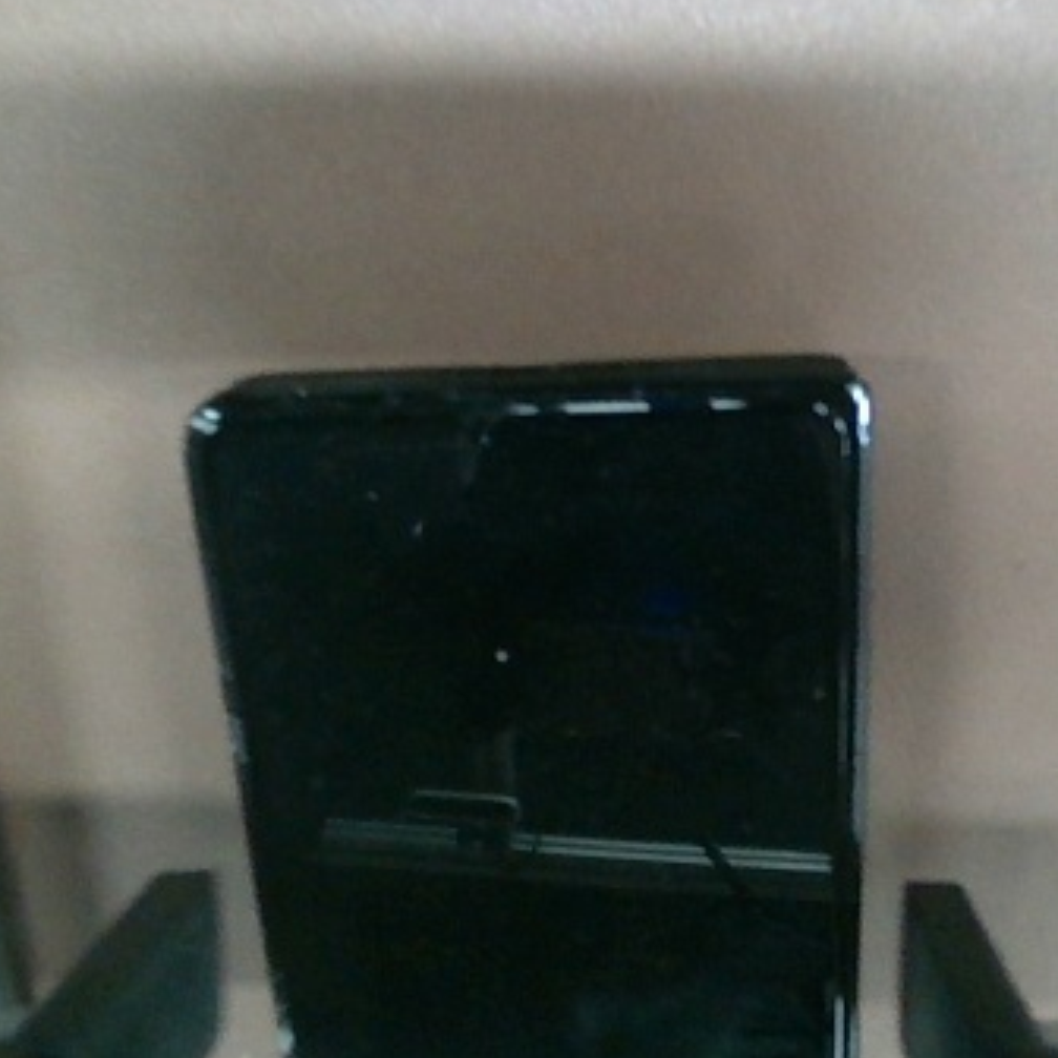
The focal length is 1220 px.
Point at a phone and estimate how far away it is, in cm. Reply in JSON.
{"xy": [536, 615], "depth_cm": 13.2}
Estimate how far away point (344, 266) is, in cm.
13.3
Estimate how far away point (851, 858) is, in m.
0.140
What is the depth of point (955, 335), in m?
0.133
